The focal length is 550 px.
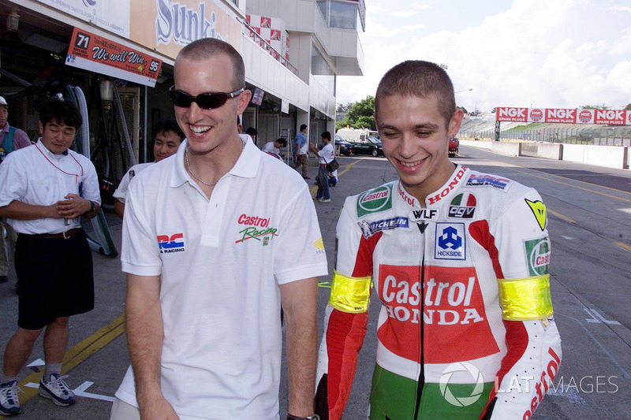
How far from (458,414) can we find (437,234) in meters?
0.62

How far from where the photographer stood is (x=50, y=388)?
3.68 metres

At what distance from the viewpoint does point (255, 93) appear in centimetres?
1934

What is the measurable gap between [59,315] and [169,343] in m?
2.10

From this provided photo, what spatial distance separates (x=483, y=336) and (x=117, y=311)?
4667 mm

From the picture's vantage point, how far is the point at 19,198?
3680mm

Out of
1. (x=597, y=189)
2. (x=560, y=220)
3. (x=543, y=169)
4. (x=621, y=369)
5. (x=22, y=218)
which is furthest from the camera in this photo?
(x=543, y=169)

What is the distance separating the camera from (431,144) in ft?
6.24

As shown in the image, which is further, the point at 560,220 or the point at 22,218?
the point at 560,220

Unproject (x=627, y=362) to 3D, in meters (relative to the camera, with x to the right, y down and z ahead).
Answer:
(2.73, 1.33, 4.78)

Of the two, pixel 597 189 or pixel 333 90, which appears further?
pixel 333 90

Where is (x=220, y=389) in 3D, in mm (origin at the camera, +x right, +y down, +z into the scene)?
(-325, 616, 1870)

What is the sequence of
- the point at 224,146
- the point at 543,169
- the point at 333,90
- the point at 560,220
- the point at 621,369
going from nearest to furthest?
the point at 224,146, the point at 621,369, the point at 560,220, the point at 543,169, the point at 333,90

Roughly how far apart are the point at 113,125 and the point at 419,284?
9.81m

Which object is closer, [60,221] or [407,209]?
[407,209]

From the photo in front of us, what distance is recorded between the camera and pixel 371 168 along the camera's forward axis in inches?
1134

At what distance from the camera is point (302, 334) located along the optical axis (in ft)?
6.42

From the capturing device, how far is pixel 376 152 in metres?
45.4

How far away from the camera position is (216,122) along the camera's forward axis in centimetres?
205

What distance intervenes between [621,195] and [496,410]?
1989 cm

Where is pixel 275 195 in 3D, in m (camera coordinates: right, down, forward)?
(-0.15, -0.05, 2.02)

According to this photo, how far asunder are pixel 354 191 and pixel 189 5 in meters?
7.19

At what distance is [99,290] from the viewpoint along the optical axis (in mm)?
6273
